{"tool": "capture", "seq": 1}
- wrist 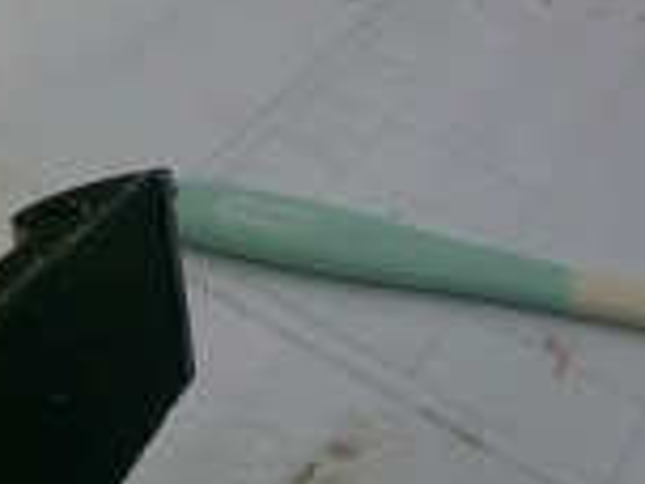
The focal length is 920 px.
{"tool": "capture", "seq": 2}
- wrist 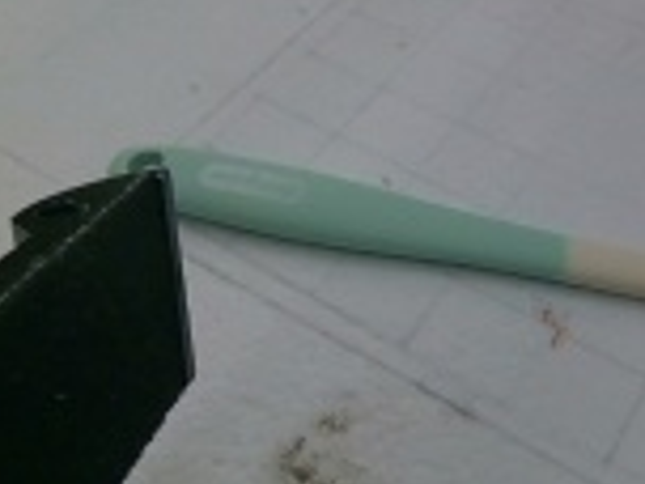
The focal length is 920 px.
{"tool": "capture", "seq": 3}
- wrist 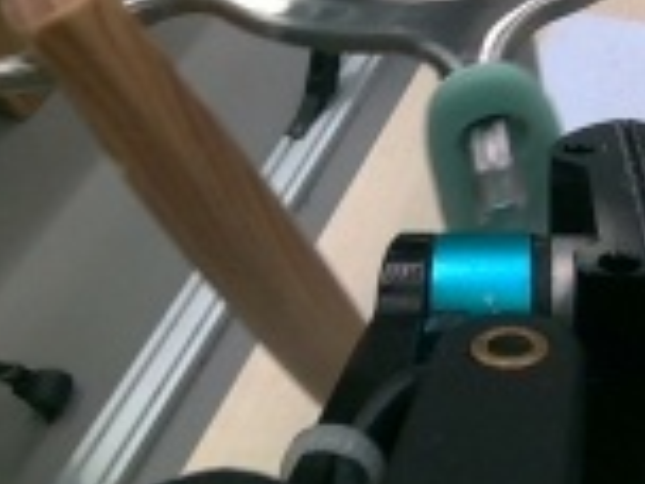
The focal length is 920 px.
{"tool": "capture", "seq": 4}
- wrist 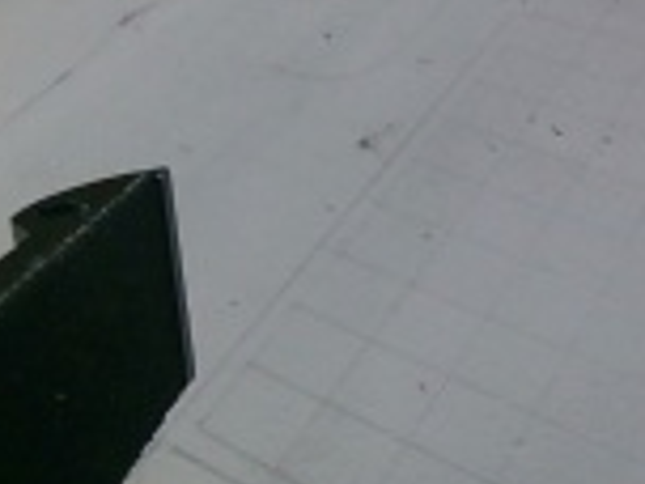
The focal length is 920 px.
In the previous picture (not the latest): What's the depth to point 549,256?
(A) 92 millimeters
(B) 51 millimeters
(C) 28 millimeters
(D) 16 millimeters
A

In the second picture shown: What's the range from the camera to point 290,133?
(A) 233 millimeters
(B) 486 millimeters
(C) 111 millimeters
A

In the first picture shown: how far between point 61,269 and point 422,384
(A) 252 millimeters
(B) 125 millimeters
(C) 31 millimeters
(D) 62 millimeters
B

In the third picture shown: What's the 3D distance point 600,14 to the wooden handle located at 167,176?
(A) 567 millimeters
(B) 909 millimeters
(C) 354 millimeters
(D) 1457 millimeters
A

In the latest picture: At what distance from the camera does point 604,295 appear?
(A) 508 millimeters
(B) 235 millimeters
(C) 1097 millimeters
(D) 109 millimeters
B

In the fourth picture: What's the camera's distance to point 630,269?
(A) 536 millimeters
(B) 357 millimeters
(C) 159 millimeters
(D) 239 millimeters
D

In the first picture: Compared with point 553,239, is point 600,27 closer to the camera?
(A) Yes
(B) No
B

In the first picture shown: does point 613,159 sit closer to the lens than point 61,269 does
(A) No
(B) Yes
A

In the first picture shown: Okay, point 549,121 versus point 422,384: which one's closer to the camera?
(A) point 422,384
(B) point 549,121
A

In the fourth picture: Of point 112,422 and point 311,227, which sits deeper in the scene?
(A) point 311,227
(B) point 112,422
A

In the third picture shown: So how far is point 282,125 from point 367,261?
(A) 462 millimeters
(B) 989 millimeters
B

